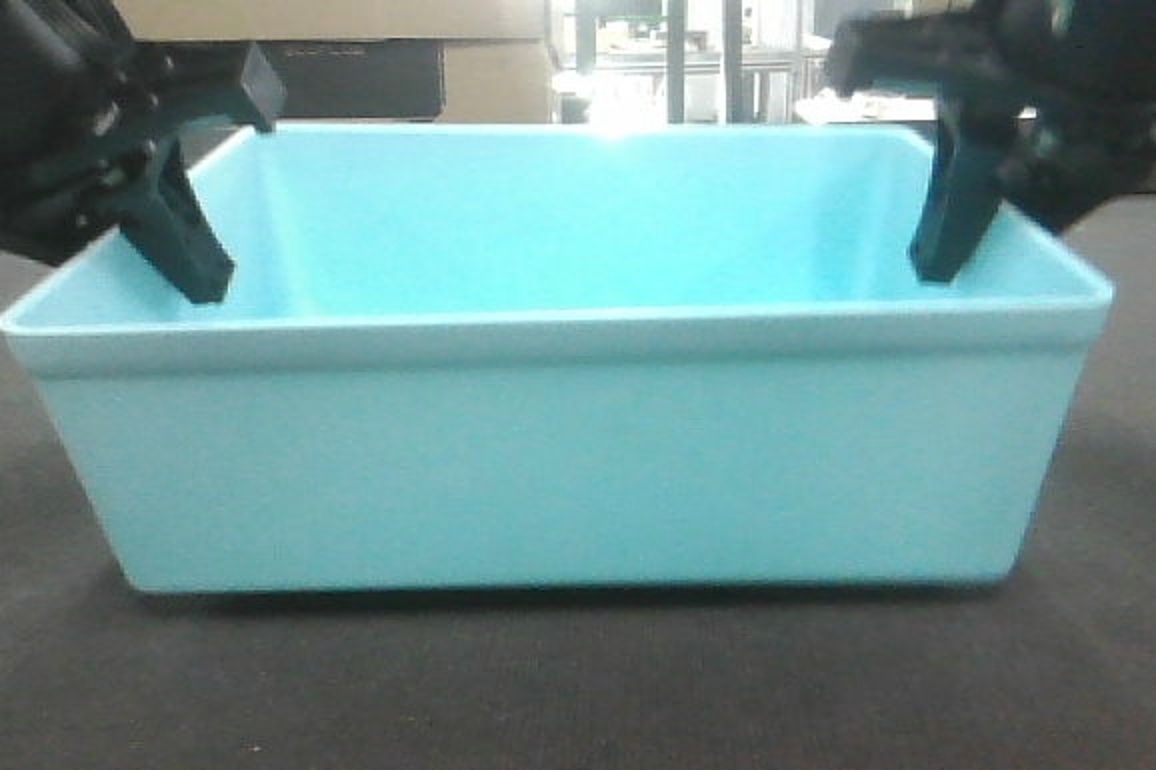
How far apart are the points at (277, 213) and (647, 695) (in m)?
0.329
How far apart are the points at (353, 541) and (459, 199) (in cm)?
23.6
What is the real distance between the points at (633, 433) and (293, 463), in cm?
10.5
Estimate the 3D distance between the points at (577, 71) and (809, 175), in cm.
142.0
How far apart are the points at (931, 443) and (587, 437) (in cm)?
10.5
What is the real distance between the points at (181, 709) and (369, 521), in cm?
7.8
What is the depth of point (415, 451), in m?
0.301
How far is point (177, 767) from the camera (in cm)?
27.2
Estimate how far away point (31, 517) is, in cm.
41.1
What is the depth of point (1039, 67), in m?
0.310
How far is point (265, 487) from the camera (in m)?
0.307
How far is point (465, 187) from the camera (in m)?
0.489
